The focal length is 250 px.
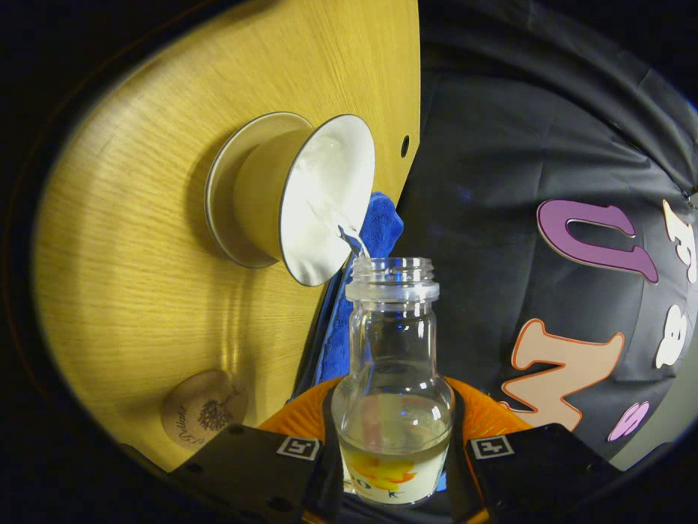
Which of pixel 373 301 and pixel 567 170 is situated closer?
pixel 373 301

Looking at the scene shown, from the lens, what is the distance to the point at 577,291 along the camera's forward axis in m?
0.36

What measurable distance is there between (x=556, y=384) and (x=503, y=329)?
0.747 feet

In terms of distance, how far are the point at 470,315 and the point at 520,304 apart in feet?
0.40

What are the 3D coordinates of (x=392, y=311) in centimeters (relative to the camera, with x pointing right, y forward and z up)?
(1.6, 8.8, -2.1)

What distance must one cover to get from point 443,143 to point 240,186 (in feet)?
1.73

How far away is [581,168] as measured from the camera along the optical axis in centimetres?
38.3

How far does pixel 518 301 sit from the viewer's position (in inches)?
16.65

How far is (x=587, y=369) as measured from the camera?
0.30 meters

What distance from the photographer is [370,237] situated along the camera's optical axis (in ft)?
1.24

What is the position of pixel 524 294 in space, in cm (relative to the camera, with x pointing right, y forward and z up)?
(38.2, 42.0, -8.0)

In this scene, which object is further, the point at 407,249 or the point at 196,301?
the point at 407,249

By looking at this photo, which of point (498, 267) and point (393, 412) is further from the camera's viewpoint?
point (498, 267)

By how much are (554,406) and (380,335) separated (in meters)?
0.62

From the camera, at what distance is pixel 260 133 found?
0.12 m

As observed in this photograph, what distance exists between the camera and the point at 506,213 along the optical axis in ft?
1.46

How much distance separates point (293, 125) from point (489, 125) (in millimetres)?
529

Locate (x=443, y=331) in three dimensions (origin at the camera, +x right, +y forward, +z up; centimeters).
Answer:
(20.2, 47.5, -17.3)

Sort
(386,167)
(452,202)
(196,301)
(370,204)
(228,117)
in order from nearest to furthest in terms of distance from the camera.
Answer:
(228,117)
(196,301)
(370,204)
(386,167)
(452,202)

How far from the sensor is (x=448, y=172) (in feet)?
1.61

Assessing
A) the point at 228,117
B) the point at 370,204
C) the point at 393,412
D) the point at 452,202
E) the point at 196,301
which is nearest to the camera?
the point at 393,412

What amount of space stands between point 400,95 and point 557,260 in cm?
53.4

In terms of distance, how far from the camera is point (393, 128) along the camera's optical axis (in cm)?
38.3
